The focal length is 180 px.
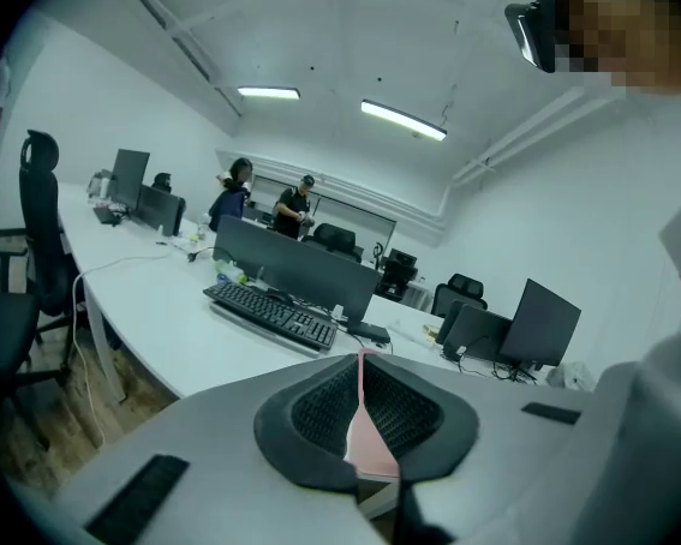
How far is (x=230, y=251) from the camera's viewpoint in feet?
2.668

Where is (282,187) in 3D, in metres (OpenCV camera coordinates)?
(-1.361, -1.943, 3.891)

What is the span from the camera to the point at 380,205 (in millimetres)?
3448

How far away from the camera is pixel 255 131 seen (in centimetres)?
339.8

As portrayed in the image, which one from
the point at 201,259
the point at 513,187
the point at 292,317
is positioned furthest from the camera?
the point at 513,187

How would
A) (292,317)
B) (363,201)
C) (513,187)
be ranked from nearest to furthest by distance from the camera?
(292,317), (513,187), (363,201)

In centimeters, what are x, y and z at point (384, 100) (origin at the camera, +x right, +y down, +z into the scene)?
(61.3, -262.8, 204.0)

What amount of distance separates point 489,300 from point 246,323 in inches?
88.99

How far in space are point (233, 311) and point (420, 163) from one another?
3.829 meters

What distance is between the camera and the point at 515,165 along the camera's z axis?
1.535 meters

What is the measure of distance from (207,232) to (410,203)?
9.565 feet

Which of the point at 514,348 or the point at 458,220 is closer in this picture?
the point at 514,348

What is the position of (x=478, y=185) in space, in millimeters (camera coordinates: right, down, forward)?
(2388, -1527, 2435)

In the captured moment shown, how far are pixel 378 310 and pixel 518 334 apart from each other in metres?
0.737

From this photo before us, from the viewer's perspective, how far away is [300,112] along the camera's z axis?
294.1 cm

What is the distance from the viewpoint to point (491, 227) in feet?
6.262

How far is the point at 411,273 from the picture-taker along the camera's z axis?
2777mm

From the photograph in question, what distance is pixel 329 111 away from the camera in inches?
105.51

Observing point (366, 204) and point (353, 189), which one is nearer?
point (353, 189)

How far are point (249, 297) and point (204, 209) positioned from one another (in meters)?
4.344

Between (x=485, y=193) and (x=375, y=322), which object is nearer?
(x=375, y=322)

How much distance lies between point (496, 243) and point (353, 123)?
10.491 feet

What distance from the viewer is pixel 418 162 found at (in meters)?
2.987
